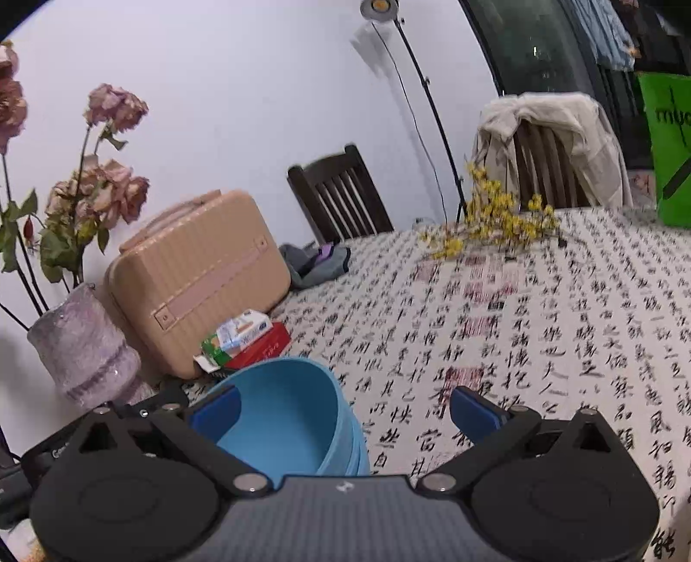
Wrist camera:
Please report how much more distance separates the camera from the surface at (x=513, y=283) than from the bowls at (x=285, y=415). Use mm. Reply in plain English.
The surface at (x=513, y=283) is 143 mm farther back.
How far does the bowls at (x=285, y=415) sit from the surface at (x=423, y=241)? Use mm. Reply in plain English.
Close to 501 mm.
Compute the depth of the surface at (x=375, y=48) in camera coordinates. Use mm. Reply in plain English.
I'd estimate 1428 mm.
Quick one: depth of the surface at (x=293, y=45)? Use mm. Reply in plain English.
Looks like 932 mm.
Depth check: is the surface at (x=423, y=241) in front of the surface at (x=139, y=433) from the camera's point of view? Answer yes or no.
no
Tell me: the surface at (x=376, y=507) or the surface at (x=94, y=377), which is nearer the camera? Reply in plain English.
It looks like the surface at (x=376, y=507) is nearer.
